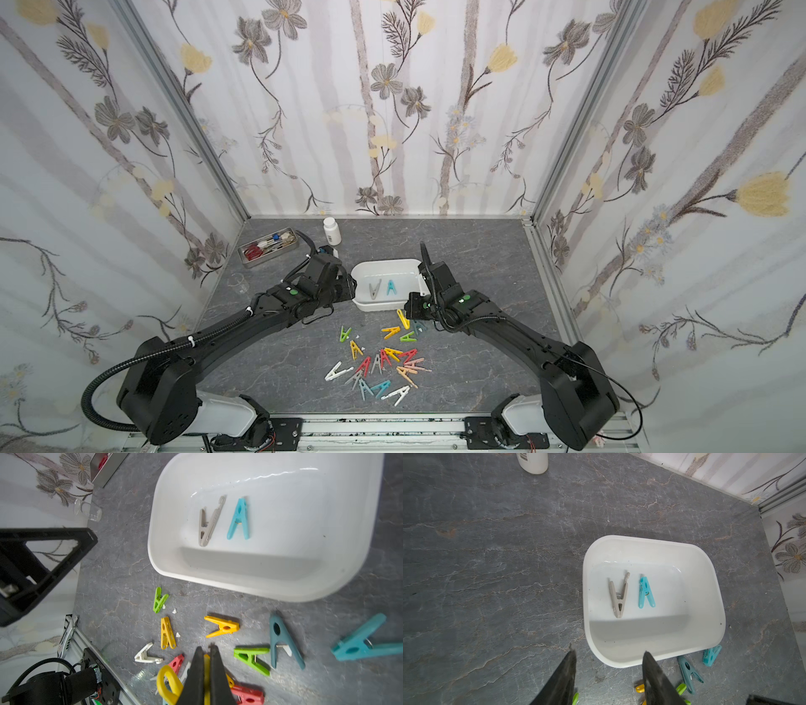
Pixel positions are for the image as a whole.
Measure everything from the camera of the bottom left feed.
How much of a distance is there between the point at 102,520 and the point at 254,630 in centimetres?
53.0

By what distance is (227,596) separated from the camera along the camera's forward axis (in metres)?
0.217

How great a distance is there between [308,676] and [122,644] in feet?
1.250

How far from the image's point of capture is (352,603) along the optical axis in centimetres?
14.7

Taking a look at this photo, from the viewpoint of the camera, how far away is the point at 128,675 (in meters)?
0.335

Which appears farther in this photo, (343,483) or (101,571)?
(101,571)

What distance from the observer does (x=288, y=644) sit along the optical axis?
0.160m

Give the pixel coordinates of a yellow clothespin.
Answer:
(169, 684)

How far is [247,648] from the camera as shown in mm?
198

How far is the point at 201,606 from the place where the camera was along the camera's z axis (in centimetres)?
24.1

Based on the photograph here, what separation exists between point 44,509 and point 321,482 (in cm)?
72.2

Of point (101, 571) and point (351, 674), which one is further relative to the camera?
point (101, 571)

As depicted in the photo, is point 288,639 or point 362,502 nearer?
point 362,502

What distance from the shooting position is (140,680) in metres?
0.313

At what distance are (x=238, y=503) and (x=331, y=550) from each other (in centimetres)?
12.4

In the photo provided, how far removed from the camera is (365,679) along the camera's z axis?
0.139 m

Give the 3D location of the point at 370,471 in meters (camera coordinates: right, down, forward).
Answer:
(0.118, -0.068, 0.100)

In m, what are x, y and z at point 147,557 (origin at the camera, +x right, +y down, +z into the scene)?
(-0.130, -0.038, 0.326)
